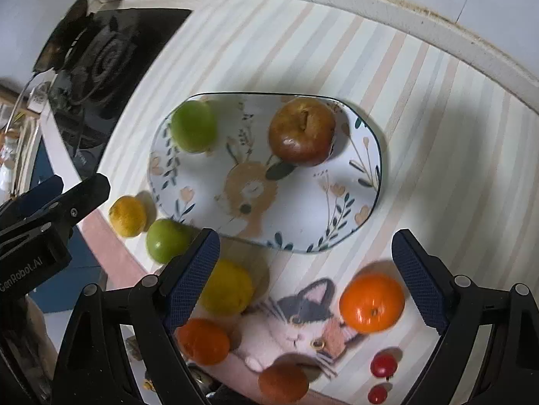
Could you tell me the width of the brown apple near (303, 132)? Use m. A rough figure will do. Around 0.06 m
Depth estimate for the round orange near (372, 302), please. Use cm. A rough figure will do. Around 18 cm
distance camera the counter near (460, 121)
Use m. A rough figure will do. Around 0.24 m
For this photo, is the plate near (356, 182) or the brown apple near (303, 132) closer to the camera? The brown apple
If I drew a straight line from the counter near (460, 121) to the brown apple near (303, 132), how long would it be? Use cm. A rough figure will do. Around 20 cm
